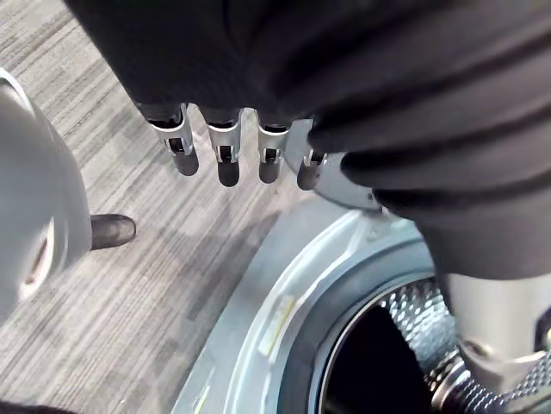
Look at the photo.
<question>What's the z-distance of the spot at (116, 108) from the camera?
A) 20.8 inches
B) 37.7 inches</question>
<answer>A) 20.8 inches</answer>
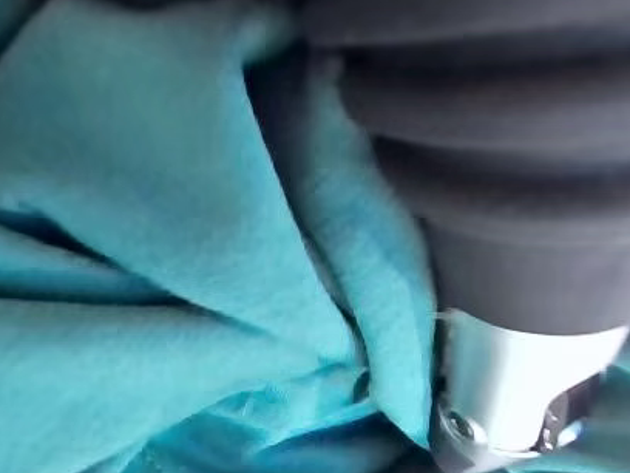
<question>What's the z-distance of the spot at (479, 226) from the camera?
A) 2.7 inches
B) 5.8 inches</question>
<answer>A) 2.7 inches</answer>
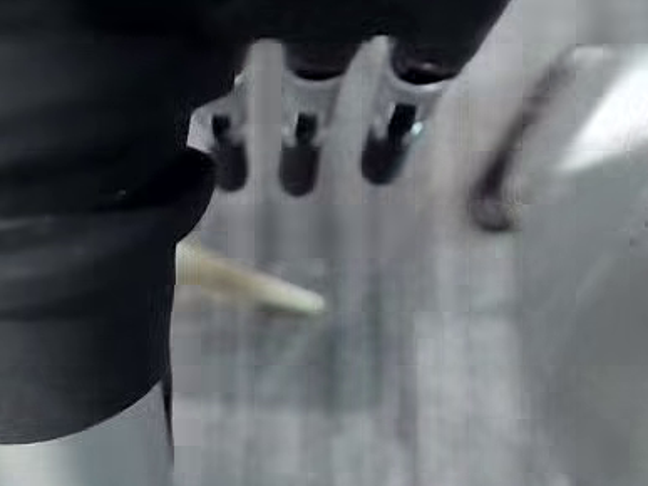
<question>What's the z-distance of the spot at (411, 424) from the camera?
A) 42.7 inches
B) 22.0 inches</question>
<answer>B) 22.0 inches</answer>
